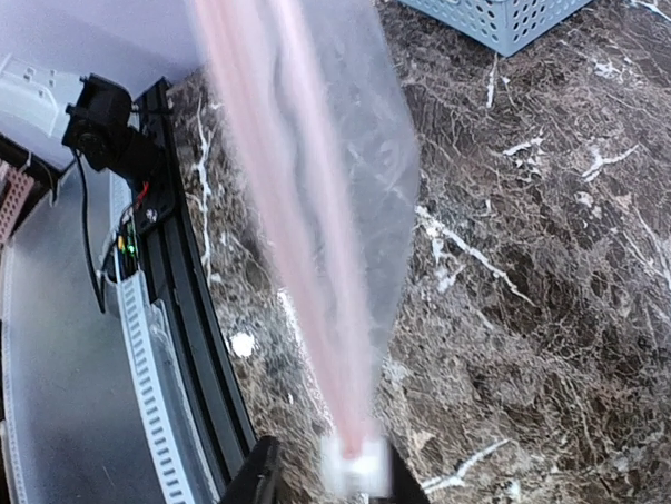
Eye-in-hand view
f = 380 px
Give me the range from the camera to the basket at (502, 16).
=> 10.9 in
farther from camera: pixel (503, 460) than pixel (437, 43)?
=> no
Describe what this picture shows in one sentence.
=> A close view looks down over a brown marbled surface with white veins, with a blurry pink and translucent item in front, part of a blue-grey perforated basket at the top, and black robot equipment on the left.
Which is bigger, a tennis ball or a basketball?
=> A basketball.
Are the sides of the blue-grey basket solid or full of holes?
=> Its sides are full of small holes.
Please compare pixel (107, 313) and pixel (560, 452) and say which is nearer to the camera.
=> pixel (560, 452)
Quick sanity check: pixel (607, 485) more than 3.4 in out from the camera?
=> yes
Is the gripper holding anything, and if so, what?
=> Yes, it is holding a long, thin item that looks like translucent plastic with pink stripes, by its whitish end.
